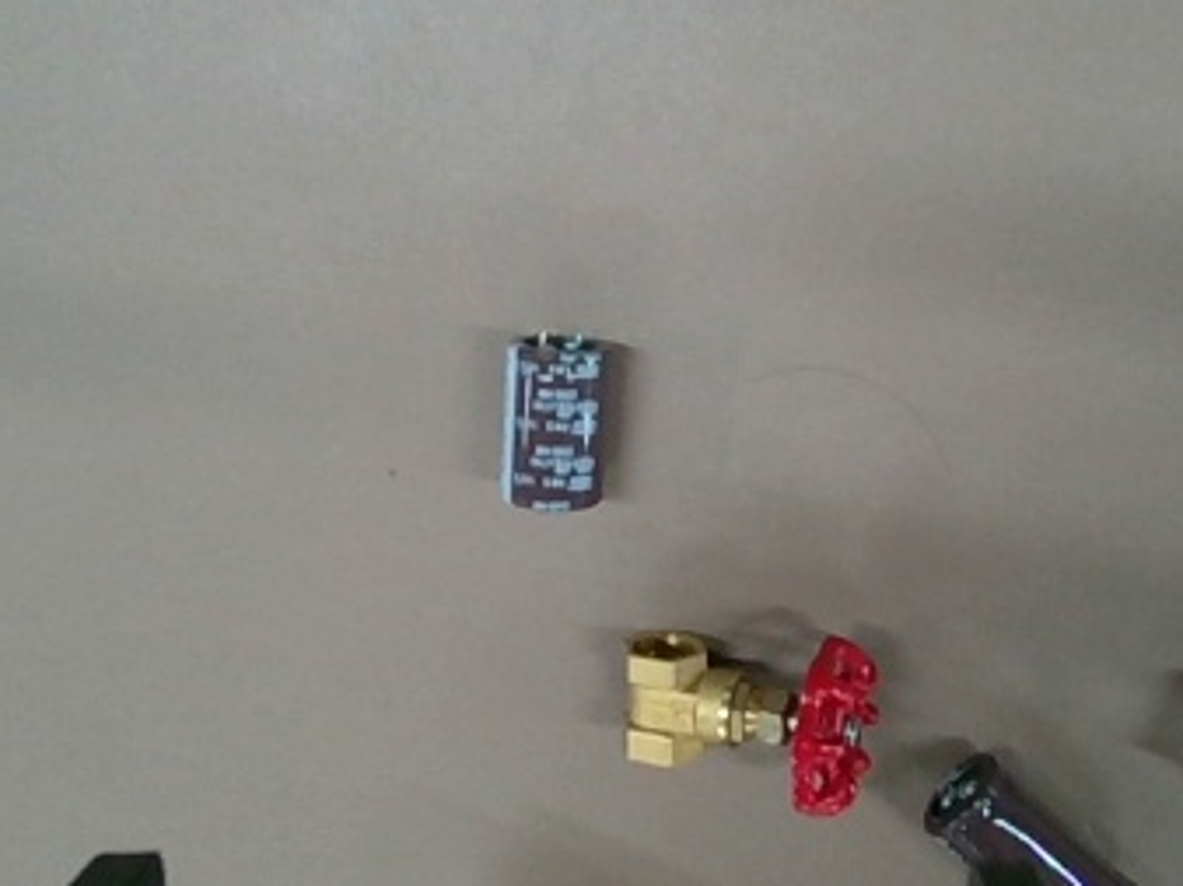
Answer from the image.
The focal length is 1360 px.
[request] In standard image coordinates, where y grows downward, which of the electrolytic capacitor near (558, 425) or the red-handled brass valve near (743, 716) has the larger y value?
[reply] the red-handled brass valve
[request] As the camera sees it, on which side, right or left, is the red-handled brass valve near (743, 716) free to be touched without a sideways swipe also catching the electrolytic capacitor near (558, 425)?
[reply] right
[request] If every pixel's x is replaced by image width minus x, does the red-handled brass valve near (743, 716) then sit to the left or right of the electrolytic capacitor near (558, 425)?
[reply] left
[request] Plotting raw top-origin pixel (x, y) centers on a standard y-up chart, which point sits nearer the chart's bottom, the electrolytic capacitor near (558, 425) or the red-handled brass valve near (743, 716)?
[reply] the electrolytic capacitor
